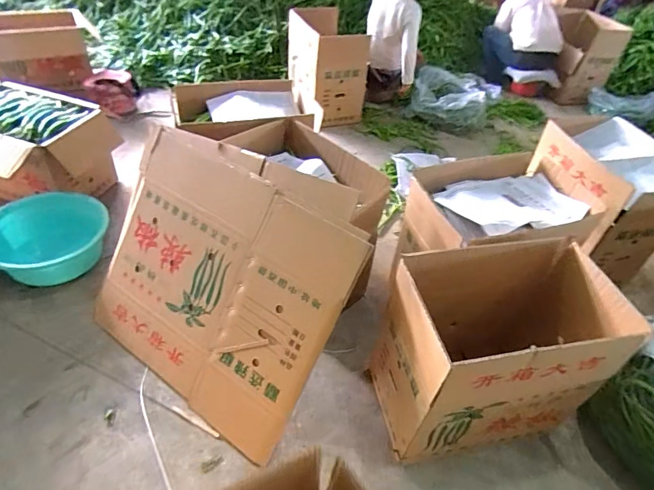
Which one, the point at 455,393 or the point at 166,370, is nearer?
the point at 455,393

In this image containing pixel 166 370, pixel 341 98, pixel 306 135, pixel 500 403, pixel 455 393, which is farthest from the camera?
pixel 341 98

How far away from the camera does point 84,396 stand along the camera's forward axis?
1.36 m

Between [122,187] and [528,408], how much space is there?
78.46 inches

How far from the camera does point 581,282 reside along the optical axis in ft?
3.86

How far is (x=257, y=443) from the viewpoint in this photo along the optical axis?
1.20 metres

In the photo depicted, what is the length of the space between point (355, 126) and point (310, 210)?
182.0 cm

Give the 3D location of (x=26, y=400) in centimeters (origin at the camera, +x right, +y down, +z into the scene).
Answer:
(-94.6, 48.9, 134.1)

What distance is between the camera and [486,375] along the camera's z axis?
957 millimetres

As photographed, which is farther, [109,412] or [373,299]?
[373,299]

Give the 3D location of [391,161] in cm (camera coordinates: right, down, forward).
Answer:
(37.5, -48.3, 246.9)

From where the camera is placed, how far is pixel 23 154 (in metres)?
1.74

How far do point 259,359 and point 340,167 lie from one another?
729mm

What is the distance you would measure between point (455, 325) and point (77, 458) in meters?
1.21

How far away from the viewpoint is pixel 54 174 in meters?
1.84

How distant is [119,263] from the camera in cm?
147.6

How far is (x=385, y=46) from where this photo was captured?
2.67 metres

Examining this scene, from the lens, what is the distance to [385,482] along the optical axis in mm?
1255

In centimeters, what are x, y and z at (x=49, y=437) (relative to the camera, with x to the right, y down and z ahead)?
(-83.4, 57.7, 127.9)

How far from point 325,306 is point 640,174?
1.51m

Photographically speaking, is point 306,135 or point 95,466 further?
point 306,135

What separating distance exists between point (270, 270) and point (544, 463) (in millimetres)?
1056

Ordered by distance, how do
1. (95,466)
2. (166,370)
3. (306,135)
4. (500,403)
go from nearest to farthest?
(500,403) < (95,466) < (166,370) < (306,135)
